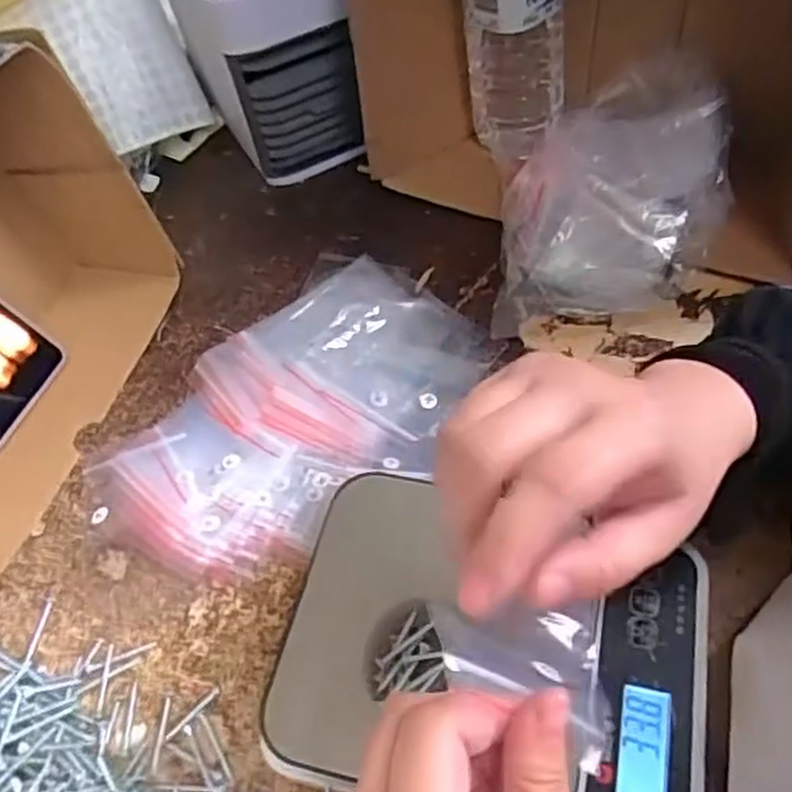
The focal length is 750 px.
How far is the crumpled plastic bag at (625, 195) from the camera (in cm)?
51.0
